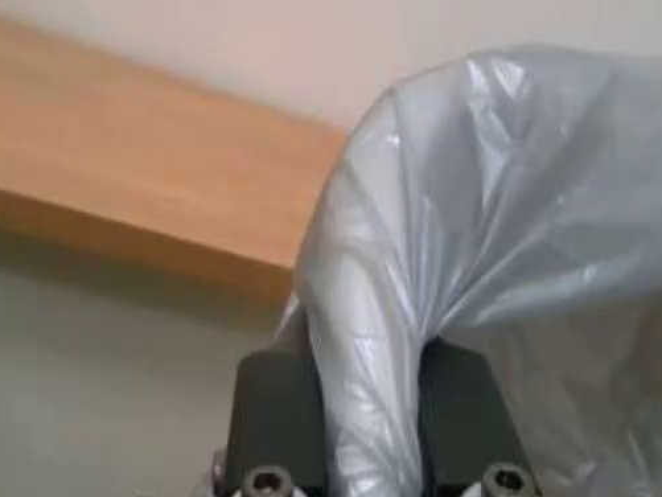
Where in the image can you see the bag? (x=661, y=250)
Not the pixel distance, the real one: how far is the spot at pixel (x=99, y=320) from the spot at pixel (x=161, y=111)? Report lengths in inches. The real-world distance between the spot at pixel (x=99, y=320) and the spot at pixel (x=161, y=111) is approximately 7.5 in.
